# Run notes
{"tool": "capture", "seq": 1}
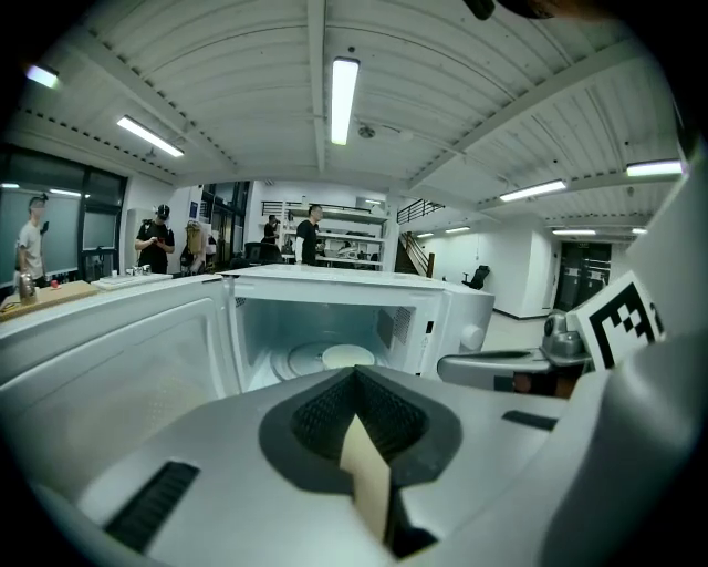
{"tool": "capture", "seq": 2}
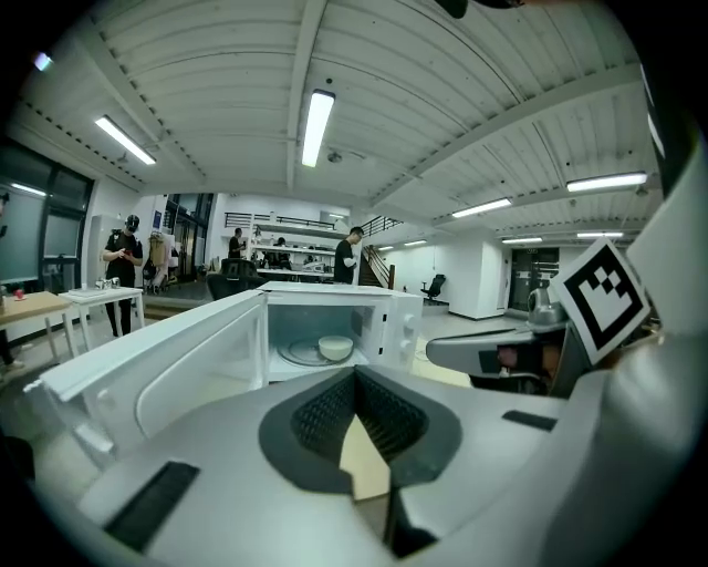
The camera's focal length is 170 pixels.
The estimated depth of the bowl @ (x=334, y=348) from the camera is 1.5 ft.
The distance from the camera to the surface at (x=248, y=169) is 8.4 ft.
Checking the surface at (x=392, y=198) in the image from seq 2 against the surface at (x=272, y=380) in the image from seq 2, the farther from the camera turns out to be the surface at (x=392, y=198) in the image from seq 2.
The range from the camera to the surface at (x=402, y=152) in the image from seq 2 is 7.0 ft.
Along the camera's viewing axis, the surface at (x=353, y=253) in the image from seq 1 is 10.5 ft out.
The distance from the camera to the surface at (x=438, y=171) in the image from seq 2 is 7.8 ft.
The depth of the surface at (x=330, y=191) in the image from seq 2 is 11.7 ft.
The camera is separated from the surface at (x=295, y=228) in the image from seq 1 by 9.7 ft.
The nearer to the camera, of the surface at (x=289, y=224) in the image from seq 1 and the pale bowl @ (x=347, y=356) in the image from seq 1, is the pale bowl @ (x=347, y=356) in the image from seq 1.
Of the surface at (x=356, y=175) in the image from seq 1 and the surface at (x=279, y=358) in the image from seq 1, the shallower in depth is the surface at (x=279, y=358) in the image from seq 1.
